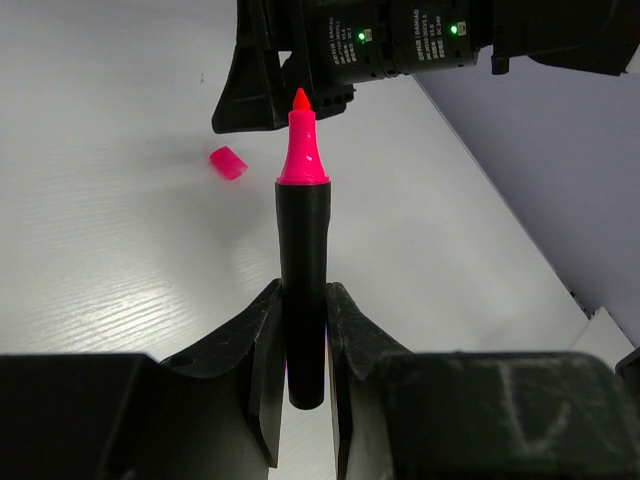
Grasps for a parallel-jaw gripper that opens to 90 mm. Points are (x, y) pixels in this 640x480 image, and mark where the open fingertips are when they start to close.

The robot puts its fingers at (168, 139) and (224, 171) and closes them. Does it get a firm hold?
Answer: No

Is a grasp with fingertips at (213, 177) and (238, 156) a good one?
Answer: Yes

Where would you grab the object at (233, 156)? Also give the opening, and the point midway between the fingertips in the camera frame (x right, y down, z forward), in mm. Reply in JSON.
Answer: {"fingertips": [[200, 150], [252, 182]], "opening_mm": 60, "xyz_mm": [-97, -80, 395]}

